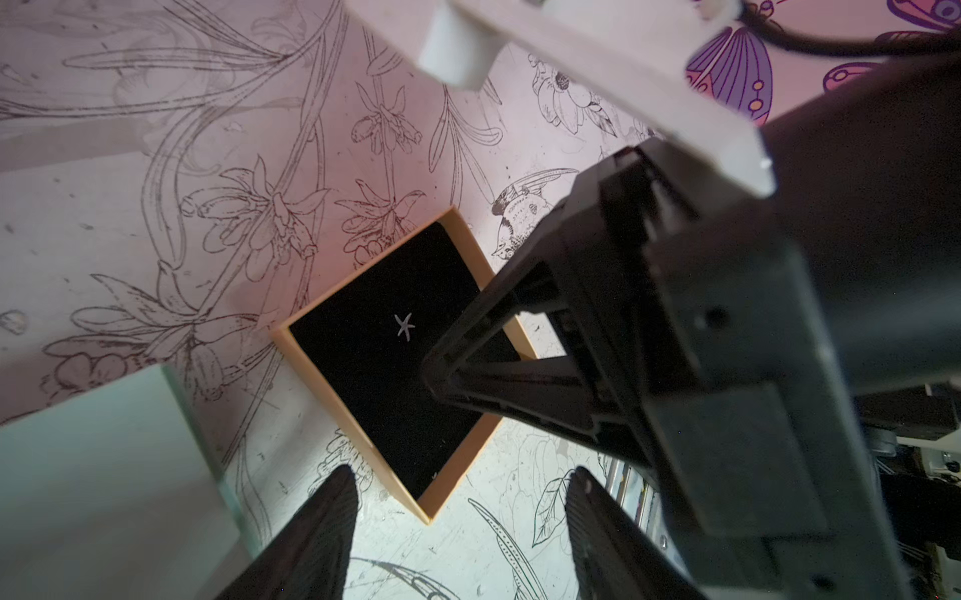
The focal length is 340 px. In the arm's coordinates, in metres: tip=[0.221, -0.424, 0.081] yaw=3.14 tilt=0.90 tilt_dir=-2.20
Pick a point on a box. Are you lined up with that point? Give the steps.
Box: pixel (355, 344)
Where the gripper would land, going straight down: (389, 453)
Error right in the image ≈ -0.017 m
Error up in the image ≈ 0.040 m
Image right, in the arm's axes = (cos(yaw), sin(yaw)) = (cos(3.14), sin(3.14)) = (-1.000, 0.002)
Image up, in the arm's axes = (-sin(yaw), cos(yaw)) = (-0.002, -1.000)
Move = error right × image right + error up × image up = -0.017 × (-1.000, 0.002) + 0.040 × (-0.002, -1.000) = (0.017, -0.040) m
Target = tip + move = (0.221, -0.424) + (0.017, -0.040) = (0.238, -0.464) m
Length of the move = √(0.017² + (-0.040)²) = 0.043 m
Lined up (within 0.02 m)? 0.043 ≥ 0.02, so no
